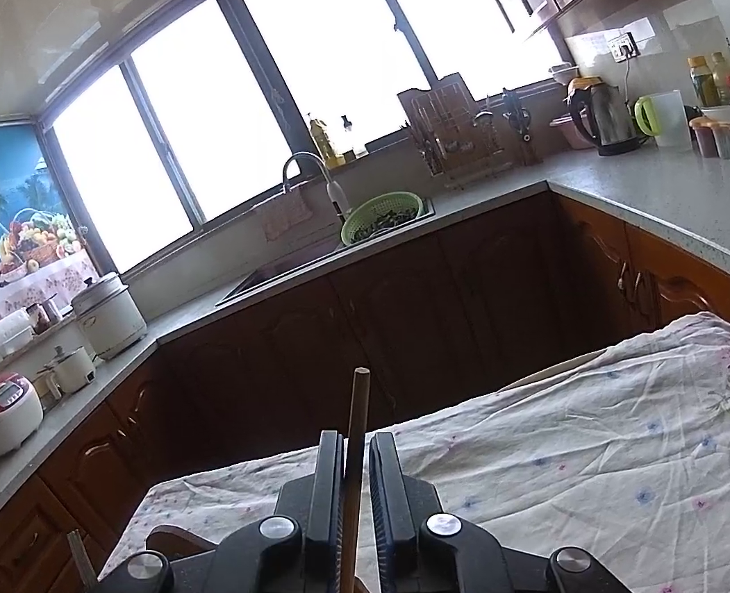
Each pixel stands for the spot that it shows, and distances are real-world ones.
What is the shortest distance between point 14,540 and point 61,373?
689mm

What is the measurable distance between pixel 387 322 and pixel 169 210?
56.36 inches

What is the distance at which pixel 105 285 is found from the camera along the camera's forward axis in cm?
151.8

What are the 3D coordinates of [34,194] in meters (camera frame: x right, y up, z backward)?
(-1.766, 0.602, -1.757)

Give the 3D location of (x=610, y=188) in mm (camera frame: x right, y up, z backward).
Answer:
(521, 239, -786)

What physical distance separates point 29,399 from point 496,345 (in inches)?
57.91

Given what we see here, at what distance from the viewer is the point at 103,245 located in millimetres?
2136

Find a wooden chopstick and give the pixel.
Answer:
(358,412)

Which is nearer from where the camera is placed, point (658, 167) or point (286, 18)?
point (658, 167)

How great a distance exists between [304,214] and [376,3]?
1.06 m

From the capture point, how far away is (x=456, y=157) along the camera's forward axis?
1.48 m

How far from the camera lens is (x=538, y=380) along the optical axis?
0.42 metres

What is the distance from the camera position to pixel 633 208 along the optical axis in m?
0.62

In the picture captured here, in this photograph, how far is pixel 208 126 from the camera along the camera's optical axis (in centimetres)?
190.9

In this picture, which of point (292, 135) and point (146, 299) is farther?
point (146, 299)

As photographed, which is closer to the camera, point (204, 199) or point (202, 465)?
point (202, 465)

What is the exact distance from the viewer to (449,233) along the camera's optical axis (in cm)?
120.3

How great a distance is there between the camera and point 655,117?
0.84m
